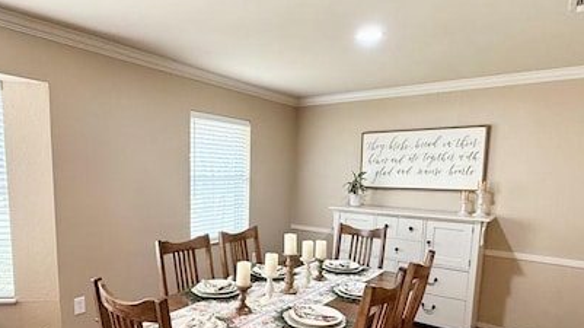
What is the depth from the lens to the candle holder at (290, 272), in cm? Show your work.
Edges: (292, 254), (290, 294)
Real size across the line of sight: about 24.9 cm
Apparent size = sqrt((292 - 290)^2 + (294 - 254)^2) = 40 px
Focal length: about 370 px
Depth = focal length * real size / apparent size = 370 * 24.9 / 40 = 230.3 cm
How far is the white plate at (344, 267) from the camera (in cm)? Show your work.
Edges: (323, 266), (364, 267)
Real size across the line of sight: about 31.1 cm
Apparent size = sqrt((364 - 323)^2 + (267 - 266)^2) = 41 px
Depth = focal length * real size / apparent size = 370 * 31.1 / 41 = 280.7 cm
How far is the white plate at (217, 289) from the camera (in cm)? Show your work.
Edges: (190, 290), (237, 290)
Real size across the line of sight: about 29.0 cm
Apparent size = 237 - 190 = 47 px
Depth = focal length * real size / apparent size = 370 * 29.0 / 47 = 228.3 cm
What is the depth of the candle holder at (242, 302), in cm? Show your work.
Edges: (243, 284), (243, 315)
Real size across the line of sight: about 16.8 cm
Apparent size = 315 - 284 = 31 px
Depth = focal length * real size / apparent size = 370 * 16.8 / 31 = 200.5 cm
